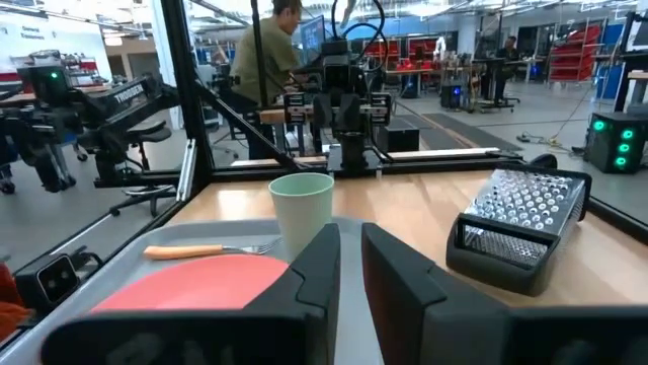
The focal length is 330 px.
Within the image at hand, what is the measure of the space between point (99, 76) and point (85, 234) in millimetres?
3333

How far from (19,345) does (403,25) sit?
18.924 ft

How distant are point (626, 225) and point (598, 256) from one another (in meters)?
0.11

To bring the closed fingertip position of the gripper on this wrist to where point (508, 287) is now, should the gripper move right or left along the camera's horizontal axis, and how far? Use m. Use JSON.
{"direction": "right", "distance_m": 0.188}

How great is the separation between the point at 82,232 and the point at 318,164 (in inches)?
81.91

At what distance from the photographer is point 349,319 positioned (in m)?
0.33

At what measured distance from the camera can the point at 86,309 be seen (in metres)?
0.36

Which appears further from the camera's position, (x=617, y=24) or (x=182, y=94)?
(x=617, y=24)

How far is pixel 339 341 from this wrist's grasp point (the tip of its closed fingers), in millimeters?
237

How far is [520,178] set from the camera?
1.582 ft

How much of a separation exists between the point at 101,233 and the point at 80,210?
633mm

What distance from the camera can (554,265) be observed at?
1.192ft

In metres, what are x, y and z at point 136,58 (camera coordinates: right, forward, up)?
(-2.677, 4.653, 1.785)

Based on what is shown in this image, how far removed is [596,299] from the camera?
344 millimetres

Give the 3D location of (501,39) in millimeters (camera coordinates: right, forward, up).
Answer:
(2857, 5199, 2303)

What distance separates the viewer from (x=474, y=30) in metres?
5.28

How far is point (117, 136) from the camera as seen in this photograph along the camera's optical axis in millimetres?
750

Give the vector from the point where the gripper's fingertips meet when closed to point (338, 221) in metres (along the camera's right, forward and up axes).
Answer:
(0.013, 0.400, -0.041)

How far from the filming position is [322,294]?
0.204 feet

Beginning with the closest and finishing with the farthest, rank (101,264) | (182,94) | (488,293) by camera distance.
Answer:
(488,293) → (101,264) → (182,94)

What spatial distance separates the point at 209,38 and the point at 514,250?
5.06 meters

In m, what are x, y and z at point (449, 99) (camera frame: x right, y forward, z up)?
(2.106, 5.466, 1.392)

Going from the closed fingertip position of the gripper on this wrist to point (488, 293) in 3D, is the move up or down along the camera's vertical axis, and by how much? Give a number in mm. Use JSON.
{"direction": "down", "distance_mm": 102}

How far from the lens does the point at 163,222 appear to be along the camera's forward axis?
1.910 ft

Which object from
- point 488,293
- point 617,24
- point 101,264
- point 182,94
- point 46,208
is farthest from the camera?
point 617,24

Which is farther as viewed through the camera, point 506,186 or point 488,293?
point 506,186
